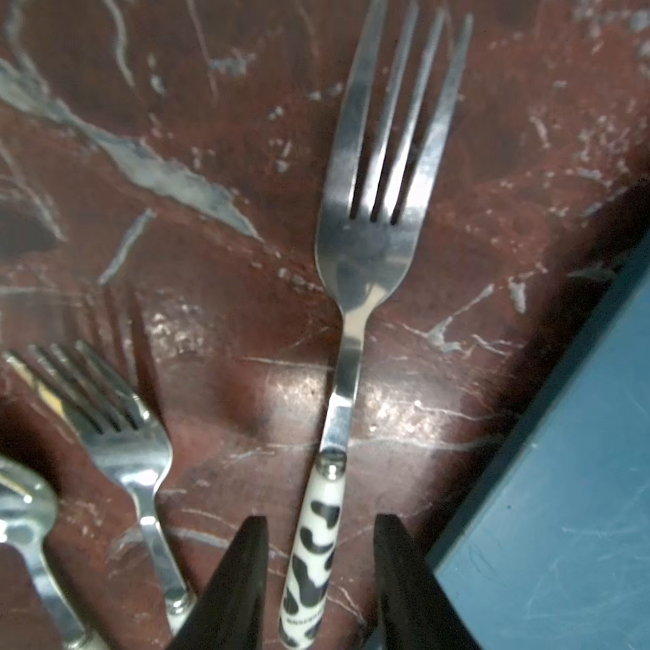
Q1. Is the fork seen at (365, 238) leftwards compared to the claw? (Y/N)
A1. N

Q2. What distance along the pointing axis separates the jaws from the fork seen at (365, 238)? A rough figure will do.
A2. 20 millimeters

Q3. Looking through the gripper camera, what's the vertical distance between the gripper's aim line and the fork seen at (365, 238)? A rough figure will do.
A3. 67 millimeters up

